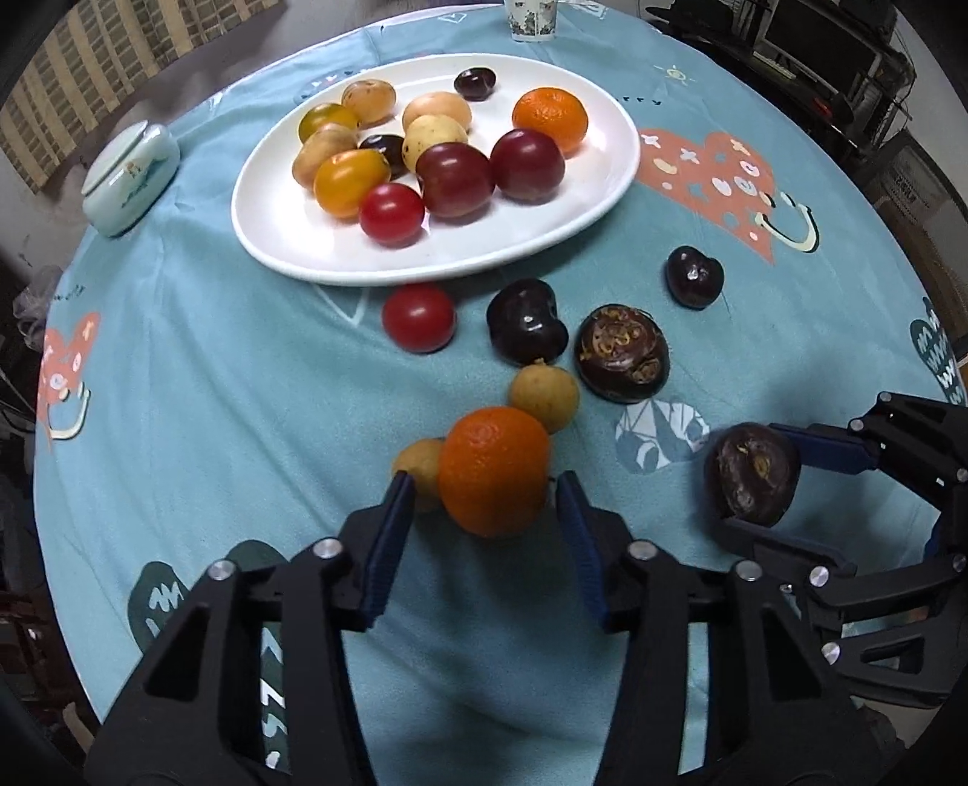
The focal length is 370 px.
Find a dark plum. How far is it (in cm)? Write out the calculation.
Location: (526, 328)
Edge pixels: (490, 337), (557, 313)
Apparent span = sqrt((557 - 490)^2 + (337 - 313)^2) = 71 px
Real span ≈ 2.9 cm
Distance from the camera = focal length * real span / apparent span = 370 * 2.9 / 71 = 15.1 cm
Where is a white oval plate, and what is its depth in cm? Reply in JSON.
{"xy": [280, 225], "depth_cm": 18.1}
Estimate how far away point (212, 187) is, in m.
0.227
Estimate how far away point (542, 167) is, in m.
0.159
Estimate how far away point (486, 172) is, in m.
0.159
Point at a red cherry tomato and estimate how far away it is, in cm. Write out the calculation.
Location: (418, 312)
Edge pixels: (382, 318), (456, 318)
Apparent span = 456 - 382 = 74 px
Real span ≈ 3.1 cm
Distance from the camera = focal length * real span / apparent span = 370 * 3.1 / 74 = 15.5 cm
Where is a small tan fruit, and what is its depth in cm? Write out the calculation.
Location: (546, 391)
Edge pixels: (518, 373), (574, 414)
Apparent span = sqrt((574 - 518)^2 + (414 - 373)^2) = 69 px
Real span ≈ 2.7 cm
Distance from the camera = focal length * real span / apparent span = 370 * 2.7 / 69 = 14.5 cm
